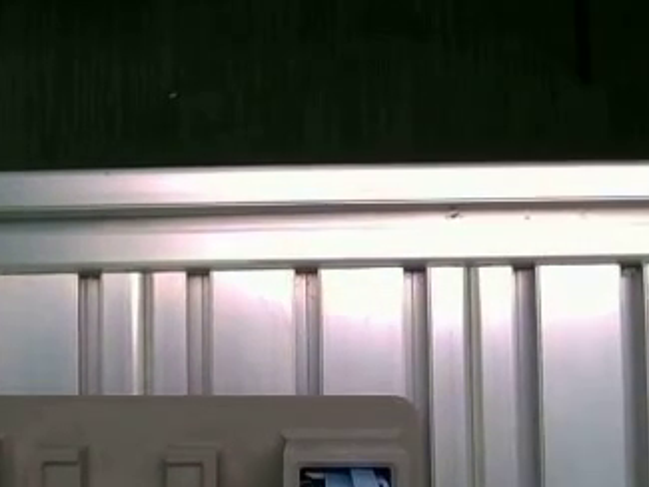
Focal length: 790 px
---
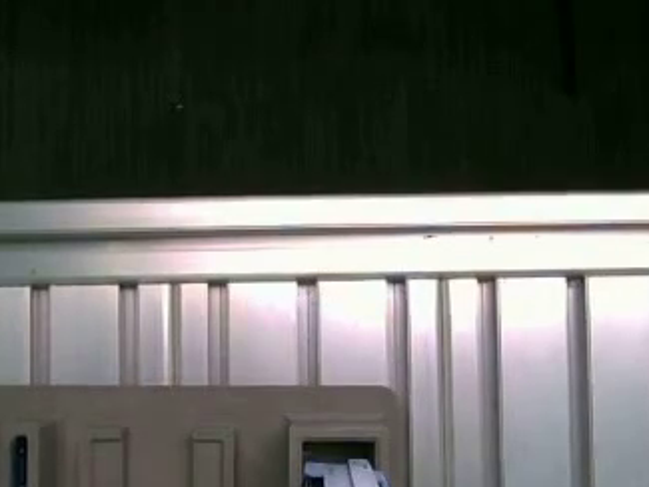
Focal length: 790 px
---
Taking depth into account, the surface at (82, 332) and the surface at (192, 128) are 87.2cm apart.
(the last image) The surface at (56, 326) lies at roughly 34.4cm from the camera.
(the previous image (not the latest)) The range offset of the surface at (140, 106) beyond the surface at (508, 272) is 81.0cm.
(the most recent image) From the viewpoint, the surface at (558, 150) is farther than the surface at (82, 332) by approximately 83.5cm.
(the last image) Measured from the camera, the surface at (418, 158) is 117.8cm away.
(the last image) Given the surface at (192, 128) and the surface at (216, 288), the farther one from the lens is the surface at (192, 128).
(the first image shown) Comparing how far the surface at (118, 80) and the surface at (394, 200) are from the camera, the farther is the surface at (118, 80).
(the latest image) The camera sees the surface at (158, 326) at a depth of 34.4cm.
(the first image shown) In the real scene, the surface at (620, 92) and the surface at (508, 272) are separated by 91.3cm, point to point.
